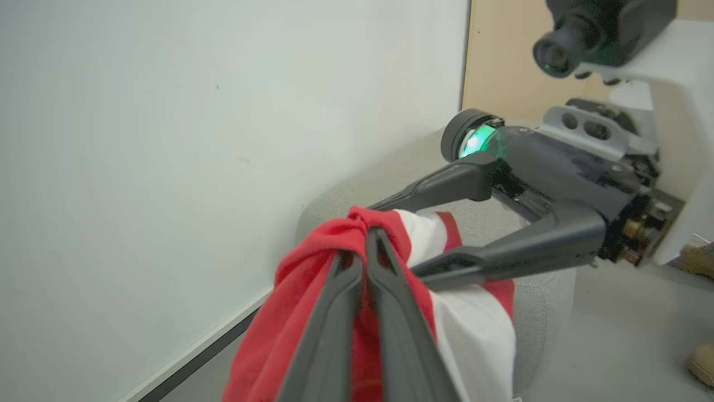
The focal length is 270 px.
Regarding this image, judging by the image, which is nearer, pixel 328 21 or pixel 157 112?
pixel 157 112

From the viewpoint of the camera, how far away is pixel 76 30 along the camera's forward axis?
14.34 inches

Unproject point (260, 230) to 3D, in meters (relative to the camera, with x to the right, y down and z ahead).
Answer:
(-0.252, 0.045, 0.704)

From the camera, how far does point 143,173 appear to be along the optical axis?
475mm

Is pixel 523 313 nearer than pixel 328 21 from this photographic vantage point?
Yes

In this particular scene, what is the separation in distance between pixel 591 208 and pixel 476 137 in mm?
80

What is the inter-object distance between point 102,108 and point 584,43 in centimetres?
59.0

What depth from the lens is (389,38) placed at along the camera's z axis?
36.94 inches

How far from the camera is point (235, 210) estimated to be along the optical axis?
24.99 inches

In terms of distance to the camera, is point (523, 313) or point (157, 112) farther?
point (157, 112)

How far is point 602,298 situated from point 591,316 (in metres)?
0.095

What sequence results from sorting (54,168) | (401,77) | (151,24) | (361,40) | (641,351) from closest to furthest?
1. (54,168)
2. (151,24)
3. (641,351)
4. (361,40)
5. (401,77)

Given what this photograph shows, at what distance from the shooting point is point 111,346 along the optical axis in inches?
19.17

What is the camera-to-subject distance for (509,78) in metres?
1.255

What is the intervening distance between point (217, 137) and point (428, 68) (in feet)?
3.322

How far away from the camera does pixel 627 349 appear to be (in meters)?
0.625

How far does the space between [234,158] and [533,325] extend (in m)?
0.642

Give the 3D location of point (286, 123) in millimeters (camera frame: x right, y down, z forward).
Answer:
(-181, -228, 692)

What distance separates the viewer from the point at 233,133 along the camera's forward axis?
1.936 feet

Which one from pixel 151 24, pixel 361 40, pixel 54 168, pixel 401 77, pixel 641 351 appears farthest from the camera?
pixel 401 77

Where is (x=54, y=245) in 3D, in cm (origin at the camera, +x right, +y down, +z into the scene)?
(-47.1, 5.1, 39.9)

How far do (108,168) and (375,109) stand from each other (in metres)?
0.777

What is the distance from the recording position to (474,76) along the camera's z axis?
1.373 meters
